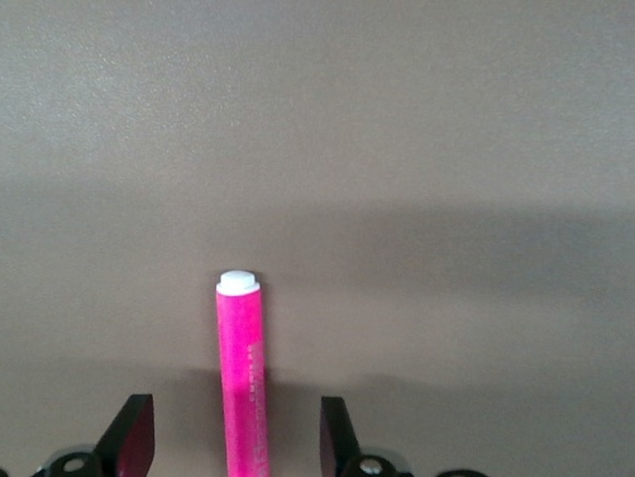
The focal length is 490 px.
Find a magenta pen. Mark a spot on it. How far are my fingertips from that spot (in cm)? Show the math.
Where the fingertips would meet: at (240, 423), depth ~ 16.4 cm
Magenta pen: at (242, 395), depth ~ 17.5 cm
Ahead = object depth - fingertip depth = 17.5 - 16.4 = 1.1 cm
Right of the fingertips ~ 0.0 cm
Down from the fingertips ~ -0.6 cm
Total distance = sqrt(ahead**2 + right**2 + down**2) = sqrt(1.1**2 + 0.0**2 + (-0.6)**2) = 1.3 cm
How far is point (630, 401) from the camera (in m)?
0.175
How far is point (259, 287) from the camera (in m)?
0.178
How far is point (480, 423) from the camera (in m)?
0.181
